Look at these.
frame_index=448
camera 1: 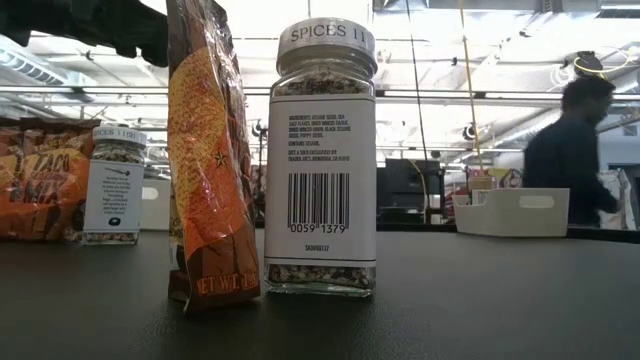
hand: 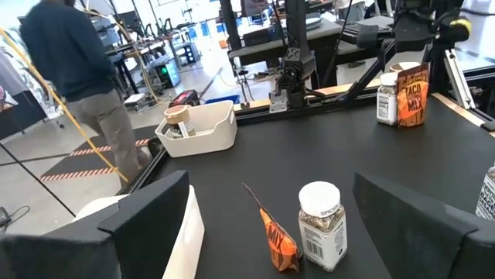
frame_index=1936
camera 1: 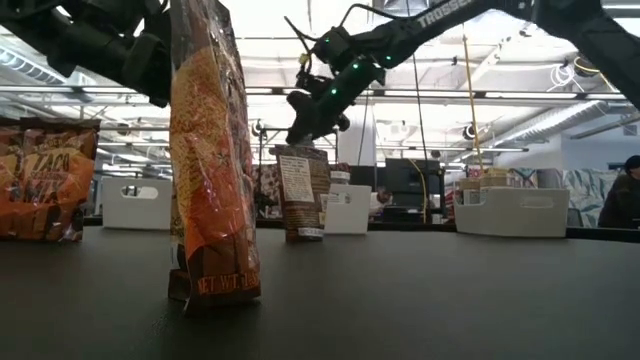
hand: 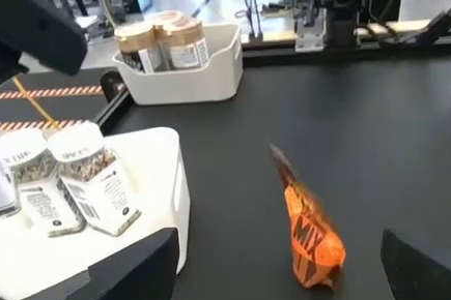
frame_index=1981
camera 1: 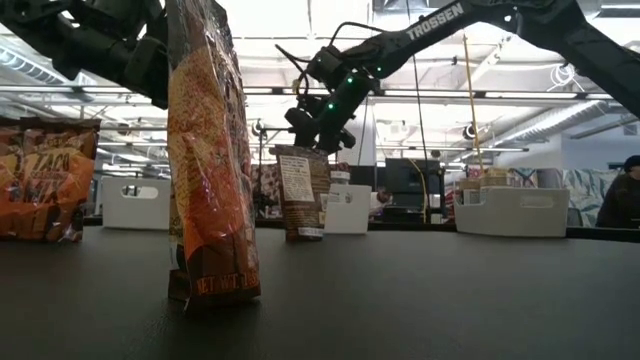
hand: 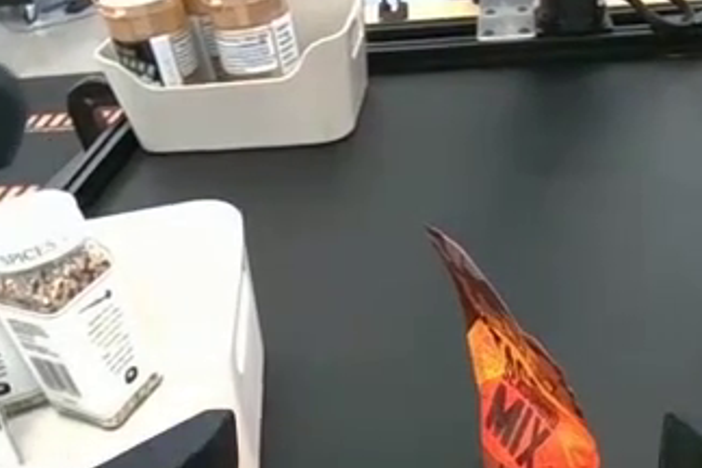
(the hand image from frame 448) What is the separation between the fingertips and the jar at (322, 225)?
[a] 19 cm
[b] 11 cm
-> [a] 19 cm
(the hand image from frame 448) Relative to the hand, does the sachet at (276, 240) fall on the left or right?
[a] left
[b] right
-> [b] right
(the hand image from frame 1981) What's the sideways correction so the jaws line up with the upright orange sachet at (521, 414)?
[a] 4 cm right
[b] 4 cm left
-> [a] 4 cm right
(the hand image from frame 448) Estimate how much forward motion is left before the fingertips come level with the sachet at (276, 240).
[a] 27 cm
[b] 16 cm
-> [b] 16 cm
